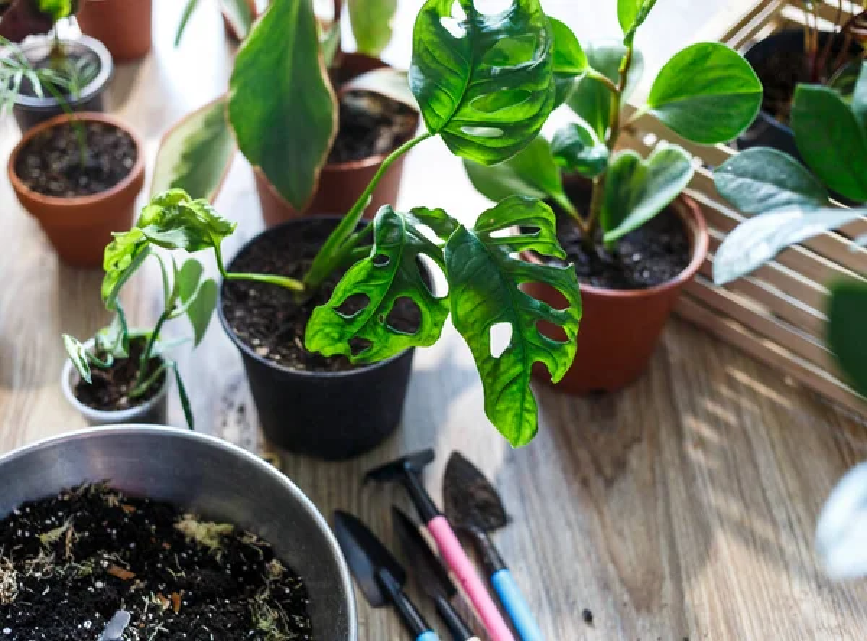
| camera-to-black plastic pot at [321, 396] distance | 86.6 centimeters |
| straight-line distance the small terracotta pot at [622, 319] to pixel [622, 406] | 9.0 centimeters |
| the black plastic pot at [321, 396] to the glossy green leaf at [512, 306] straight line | 17.9 centimeters |
